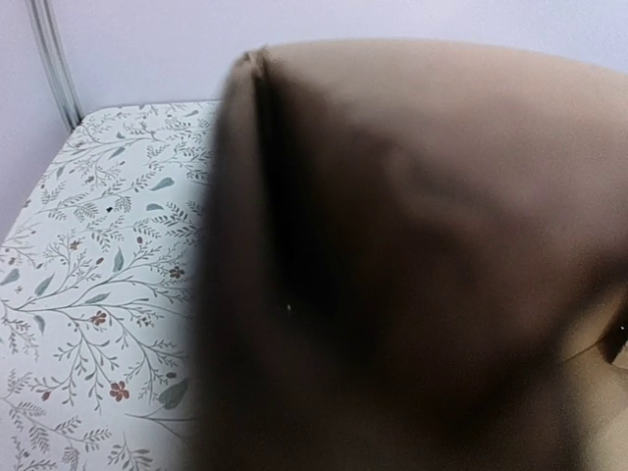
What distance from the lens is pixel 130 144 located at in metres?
0.433

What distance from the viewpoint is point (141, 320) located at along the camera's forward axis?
271 millimetres

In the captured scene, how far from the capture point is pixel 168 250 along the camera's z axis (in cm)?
32.3

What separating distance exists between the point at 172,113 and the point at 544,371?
560mm

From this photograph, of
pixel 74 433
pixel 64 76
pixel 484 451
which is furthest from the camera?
pixel 64 76

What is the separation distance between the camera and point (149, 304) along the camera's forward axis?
282mm

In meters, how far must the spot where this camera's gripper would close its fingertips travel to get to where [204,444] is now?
0.181

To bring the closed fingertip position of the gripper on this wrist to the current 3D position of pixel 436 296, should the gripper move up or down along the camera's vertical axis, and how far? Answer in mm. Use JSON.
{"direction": "up", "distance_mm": 26}

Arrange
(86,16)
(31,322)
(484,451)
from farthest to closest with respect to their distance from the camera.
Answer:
(86,16) → (31,322) → (484,451)

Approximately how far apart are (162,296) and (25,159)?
0.373m

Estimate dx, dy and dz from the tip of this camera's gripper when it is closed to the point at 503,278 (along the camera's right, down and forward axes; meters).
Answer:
(0.079, -0.033, 0.030)

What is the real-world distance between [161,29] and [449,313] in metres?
0.531

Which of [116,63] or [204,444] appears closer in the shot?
[204,444]

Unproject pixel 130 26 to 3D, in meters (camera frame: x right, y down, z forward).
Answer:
(-0.280, -0.317, 0.403)

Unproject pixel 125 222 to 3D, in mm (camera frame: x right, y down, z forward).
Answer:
(-211, -10, 342)

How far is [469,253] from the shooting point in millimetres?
126

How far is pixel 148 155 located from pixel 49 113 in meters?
0.255

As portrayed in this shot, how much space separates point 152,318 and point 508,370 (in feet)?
0.909

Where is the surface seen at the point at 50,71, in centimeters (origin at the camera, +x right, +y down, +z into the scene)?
(-44.6, -27.3, 40.7)

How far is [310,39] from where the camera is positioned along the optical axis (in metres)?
0.448

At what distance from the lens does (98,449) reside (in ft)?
0.628

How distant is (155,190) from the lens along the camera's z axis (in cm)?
37.6

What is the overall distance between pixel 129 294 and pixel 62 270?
9.7 centimetres

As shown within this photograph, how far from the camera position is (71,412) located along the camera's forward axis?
0.206m

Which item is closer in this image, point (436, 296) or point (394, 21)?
point (436, 296)

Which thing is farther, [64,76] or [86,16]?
[64,76]

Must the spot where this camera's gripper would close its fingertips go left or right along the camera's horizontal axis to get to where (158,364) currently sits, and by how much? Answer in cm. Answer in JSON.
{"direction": "left", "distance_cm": 12.9}
